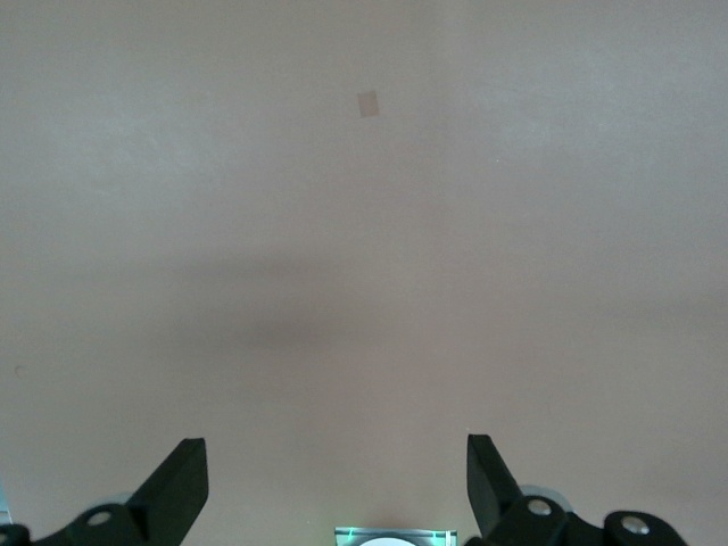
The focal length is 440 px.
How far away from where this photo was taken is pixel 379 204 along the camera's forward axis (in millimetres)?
582

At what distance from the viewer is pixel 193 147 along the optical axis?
58.8cm

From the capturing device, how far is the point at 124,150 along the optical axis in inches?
23.59

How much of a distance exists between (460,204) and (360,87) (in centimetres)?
19.4

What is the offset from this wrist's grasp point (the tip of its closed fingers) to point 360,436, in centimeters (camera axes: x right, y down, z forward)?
(-0.1, 17.8, 50.4)

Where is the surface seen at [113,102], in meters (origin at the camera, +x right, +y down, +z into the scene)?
(-0.341, -0.234, 0.585)

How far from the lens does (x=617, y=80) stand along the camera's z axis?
0.518 metres

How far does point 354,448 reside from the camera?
0.675 m

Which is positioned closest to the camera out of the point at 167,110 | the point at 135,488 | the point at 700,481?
the point at 167,110

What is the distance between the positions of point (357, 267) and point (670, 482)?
1.806ft

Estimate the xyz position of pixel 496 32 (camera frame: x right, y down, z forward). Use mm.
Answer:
(153, -291, 519)

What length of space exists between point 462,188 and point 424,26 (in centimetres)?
19.8

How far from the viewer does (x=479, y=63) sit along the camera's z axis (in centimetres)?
52.8

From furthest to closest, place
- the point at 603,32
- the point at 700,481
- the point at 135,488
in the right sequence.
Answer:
the point at 135,488
the point at 700,481
the point at 603,32

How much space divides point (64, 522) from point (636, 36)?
113.1 centimetres

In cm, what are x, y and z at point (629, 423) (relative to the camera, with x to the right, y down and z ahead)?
(37.1, 20.7, 61.9)

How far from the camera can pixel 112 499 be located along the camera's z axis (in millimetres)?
746

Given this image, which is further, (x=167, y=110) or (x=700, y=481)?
(x=700, y=481)

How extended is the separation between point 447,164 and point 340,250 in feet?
0.591

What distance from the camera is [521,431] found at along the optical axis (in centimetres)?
63.9

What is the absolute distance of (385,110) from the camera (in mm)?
553

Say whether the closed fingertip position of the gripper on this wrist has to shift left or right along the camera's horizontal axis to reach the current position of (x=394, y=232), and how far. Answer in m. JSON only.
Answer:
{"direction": "right", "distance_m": 0.046}

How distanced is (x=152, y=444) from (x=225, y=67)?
0.583 metres

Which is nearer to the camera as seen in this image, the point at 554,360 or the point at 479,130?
the point at 479,130

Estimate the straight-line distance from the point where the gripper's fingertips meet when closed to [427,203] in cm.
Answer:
44.9

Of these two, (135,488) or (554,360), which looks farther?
(135,488)

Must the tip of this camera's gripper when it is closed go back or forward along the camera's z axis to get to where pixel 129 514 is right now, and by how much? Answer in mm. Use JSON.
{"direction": "back", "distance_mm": 57}
